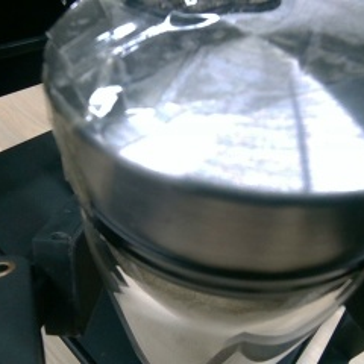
Give me the direct distance from pixel (34, 105) to pixel (41, 119).
1. 3.7 cm
2. 5.6 cm
3. 2.4 cm
Answer: 1
Work out how far pixel (41, 119) is from the camera's viewpoint.
1. 197.4 cm
2. 45.9 cm
3. 95.2 cm
4. 409.5 cm
Answer: 2
Ranking pixel (11, 160) and pixel (19, 266) by distance from the camera, which comes out farther?
1. pixel (11, 160)
2. pixel (19, 266)
Answer: 1
I need the actual distance from pixel (66, 299) to pixel (11, 160), not the on-screen one.
1. 61.0 cm
2. 35.4 cm
3. 104.9 cm
4. 20.6 cm
Answer: 2
How much distance lies between pixel (19, 266) and pixel (61, 246), point to point? [centimetres]
Answer: 0.9 cm
